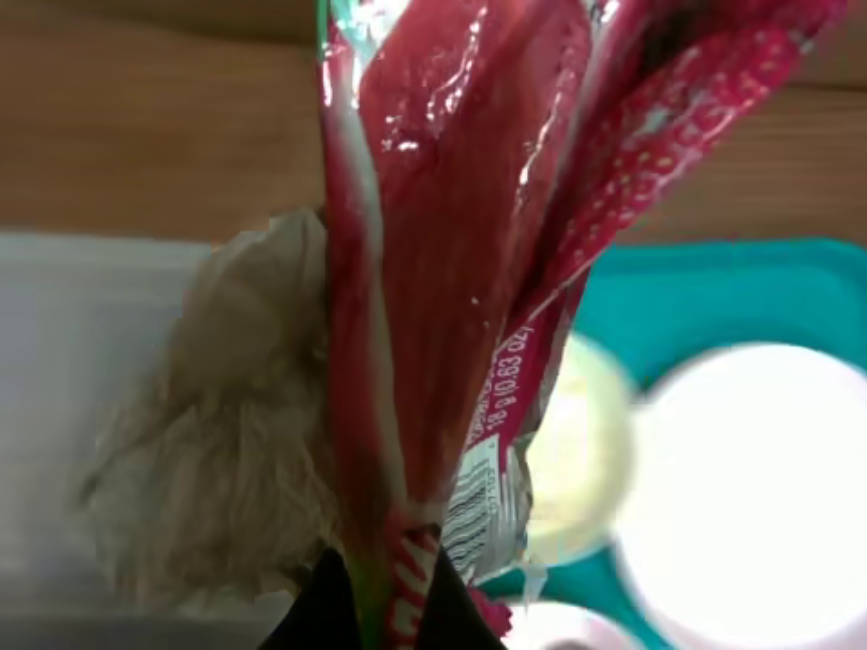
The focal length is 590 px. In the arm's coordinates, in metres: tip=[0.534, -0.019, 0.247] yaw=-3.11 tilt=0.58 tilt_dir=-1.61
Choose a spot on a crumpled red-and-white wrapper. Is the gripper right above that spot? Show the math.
Crumpled red-and-white wrapper: at (428, 235)
Where the gripper would land: (363, 437)
Gap right in the image: about 0.005 m
Gap up in the image: about 0.044 m
Image right, in the arm's axes = (cos(yaw), sin(yaw)) = (cos(-3.11), sin(-3.11)) = (-1.000, -0.032)
Image up, in the arm's axes = (-sin(yaw), cos(yaw)) = (0.032, -1.000)
Move = gap right * image right + gap up * image up = 0.005 * (-1.000, -0.032) + 0.044 * (0.032, -1.000) = (-0.004, -0.044) m
Goal = tip + move = (0.534, -0.019) + (-0.004, -0.044) = (0.530, -0.063) m
Distance to move = sqrt((-0.004)^2 + (-0.044)^2) = 0.044 m
Lined up (within 0.02 m)? 0.044 >= 0.02, so no
